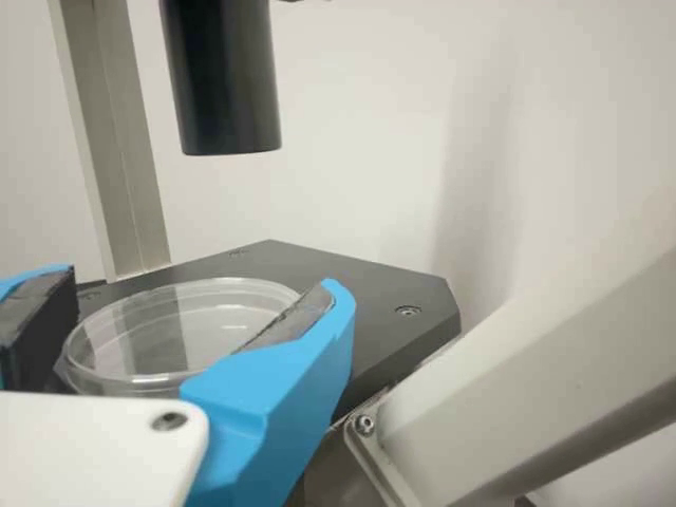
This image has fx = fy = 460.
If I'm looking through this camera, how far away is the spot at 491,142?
33.9 centimetres.
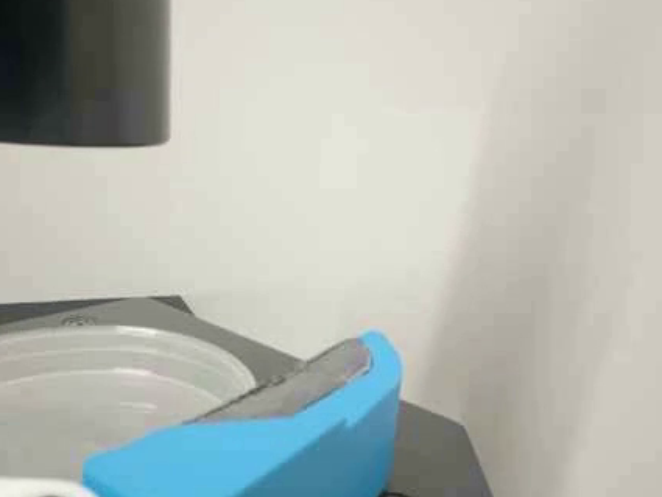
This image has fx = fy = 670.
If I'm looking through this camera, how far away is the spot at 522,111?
29.6 centimetres.
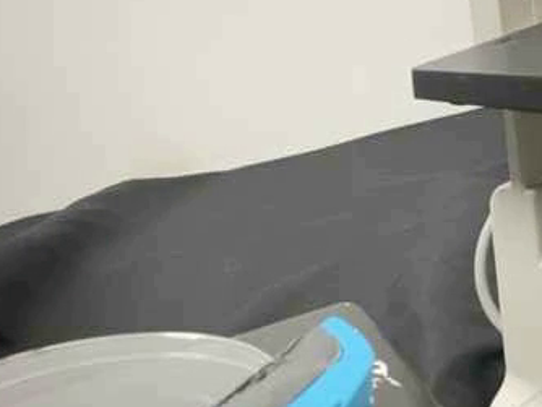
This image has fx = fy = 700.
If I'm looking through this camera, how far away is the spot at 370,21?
79.1 centimetres.
